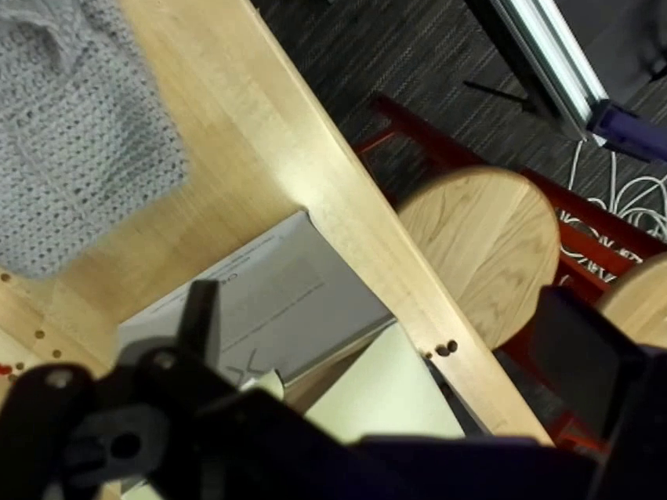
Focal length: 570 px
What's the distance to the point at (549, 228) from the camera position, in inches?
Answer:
35.3 in
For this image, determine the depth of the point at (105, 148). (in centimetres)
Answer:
31.3 cm
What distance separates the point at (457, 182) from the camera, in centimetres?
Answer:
81.9 cm
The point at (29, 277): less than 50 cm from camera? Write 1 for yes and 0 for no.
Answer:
1
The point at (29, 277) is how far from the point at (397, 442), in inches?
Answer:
12.0 in
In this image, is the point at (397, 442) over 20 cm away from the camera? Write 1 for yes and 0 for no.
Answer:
0
